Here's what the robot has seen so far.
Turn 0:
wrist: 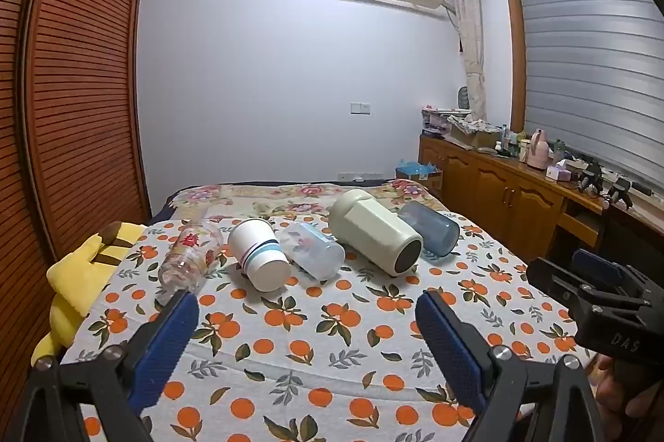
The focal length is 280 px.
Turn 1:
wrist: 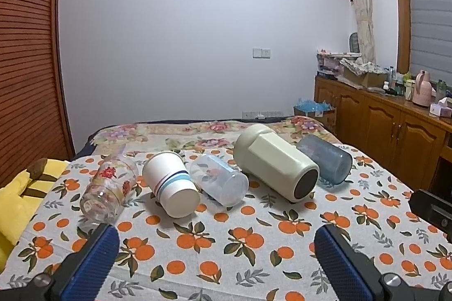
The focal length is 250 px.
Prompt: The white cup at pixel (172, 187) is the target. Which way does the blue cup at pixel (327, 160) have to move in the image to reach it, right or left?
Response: Left.

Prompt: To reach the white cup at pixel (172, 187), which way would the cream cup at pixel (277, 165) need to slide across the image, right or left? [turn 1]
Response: Left.

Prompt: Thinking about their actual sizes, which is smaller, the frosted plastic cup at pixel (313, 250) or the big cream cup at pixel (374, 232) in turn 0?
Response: The frosted plastic cup.

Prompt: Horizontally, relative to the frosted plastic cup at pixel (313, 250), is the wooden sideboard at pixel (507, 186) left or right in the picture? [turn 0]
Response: Right.

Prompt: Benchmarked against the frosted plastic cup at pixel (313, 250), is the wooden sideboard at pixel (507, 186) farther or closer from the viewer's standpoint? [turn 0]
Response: Farther.

